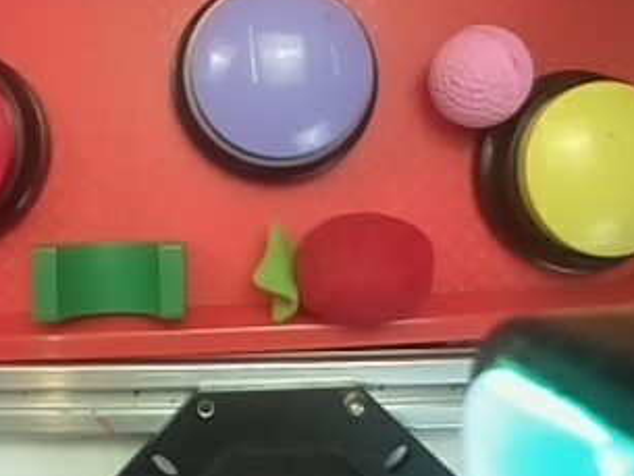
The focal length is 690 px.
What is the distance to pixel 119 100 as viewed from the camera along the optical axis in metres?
0.30

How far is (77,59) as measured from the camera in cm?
30.1

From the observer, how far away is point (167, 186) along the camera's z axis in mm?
308

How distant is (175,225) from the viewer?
30.9cm

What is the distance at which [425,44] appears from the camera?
32.3cm

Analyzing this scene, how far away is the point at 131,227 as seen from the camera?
306 millimetres

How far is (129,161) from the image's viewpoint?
0.30 metres
